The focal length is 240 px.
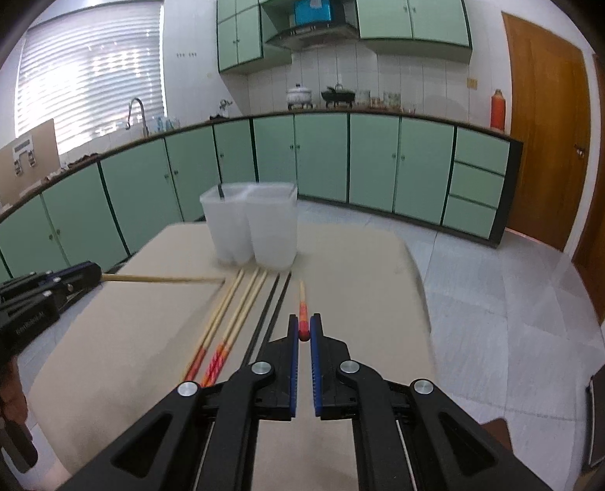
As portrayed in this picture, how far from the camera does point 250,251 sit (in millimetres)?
410

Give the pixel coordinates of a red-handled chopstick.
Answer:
(302, 312)

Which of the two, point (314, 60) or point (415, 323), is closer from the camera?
point (415, 323)

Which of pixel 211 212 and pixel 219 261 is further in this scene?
pixel 219 261

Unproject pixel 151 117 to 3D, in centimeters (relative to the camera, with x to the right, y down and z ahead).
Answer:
(-134.4, -117.4, 160.6)

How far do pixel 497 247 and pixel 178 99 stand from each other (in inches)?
117.95

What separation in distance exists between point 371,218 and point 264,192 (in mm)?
1446

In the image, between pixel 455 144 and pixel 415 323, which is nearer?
pixel 415 323

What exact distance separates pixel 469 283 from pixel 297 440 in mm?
1257

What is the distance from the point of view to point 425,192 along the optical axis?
4.749 feet

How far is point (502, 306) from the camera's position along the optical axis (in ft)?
2.851

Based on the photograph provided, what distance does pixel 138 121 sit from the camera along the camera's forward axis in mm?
1503

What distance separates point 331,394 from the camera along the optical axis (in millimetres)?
64

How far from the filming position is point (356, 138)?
1551 millimetres

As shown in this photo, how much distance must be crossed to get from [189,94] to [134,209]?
53.70 inches

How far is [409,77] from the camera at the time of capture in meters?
1.505

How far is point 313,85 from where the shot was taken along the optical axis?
2.021m

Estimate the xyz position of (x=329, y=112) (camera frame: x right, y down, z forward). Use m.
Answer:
(0.194, -0.979, 1.554)
